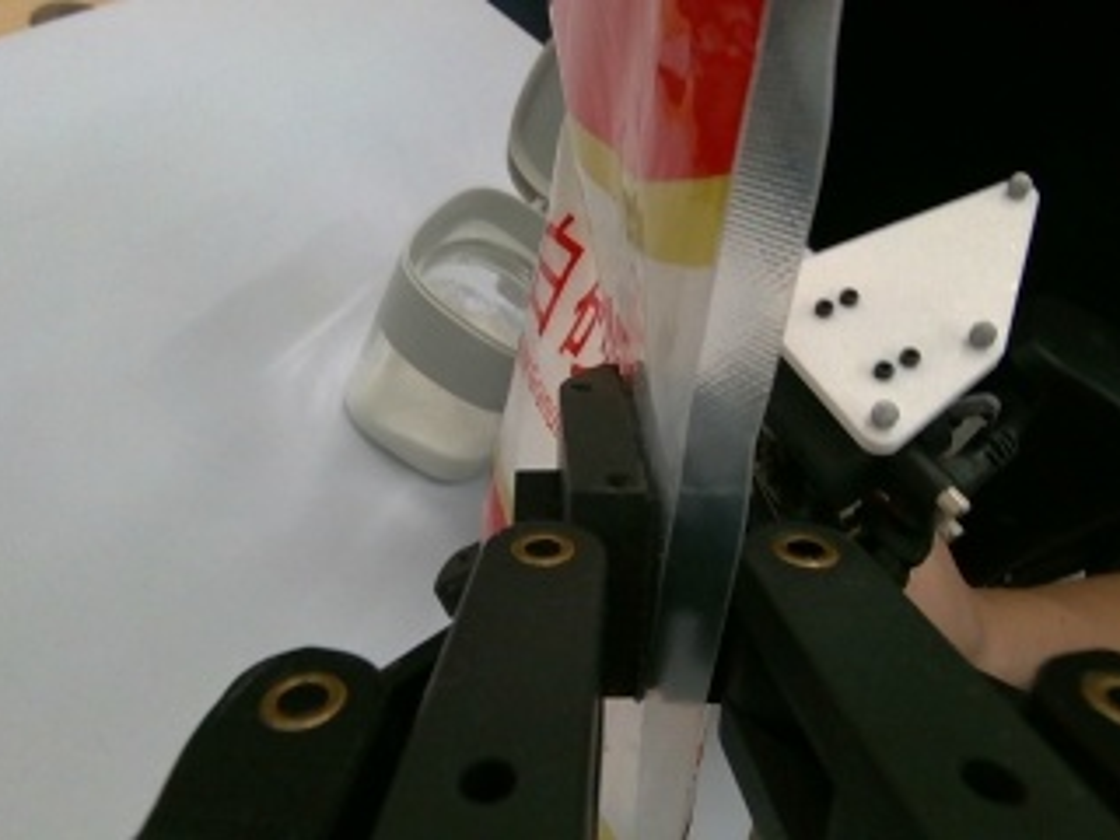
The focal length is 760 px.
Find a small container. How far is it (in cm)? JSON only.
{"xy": [432, 372], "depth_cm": 28.6}
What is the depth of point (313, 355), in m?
0.353
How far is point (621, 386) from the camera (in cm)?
10.8
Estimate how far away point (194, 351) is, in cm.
32.9
